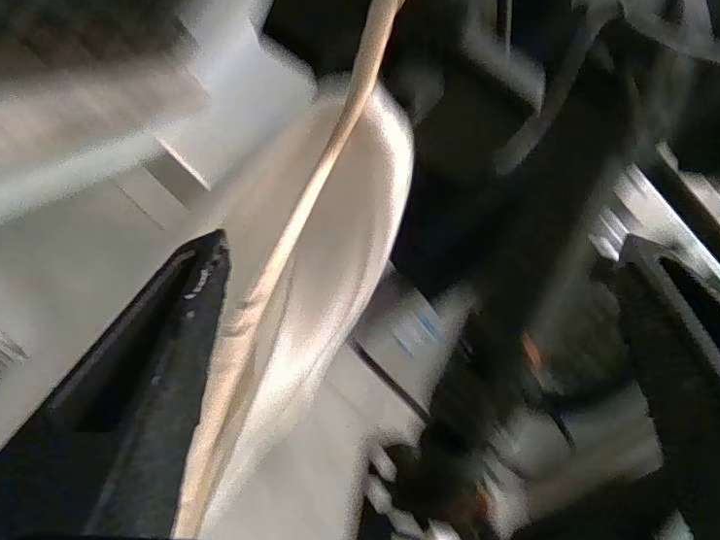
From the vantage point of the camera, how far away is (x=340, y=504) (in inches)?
50.33

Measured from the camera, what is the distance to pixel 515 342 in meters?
0.51

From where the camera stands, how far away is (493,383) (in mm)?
527

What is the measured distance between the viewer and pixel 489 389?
1.739ft

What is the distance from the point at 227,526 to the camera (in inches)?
41.64
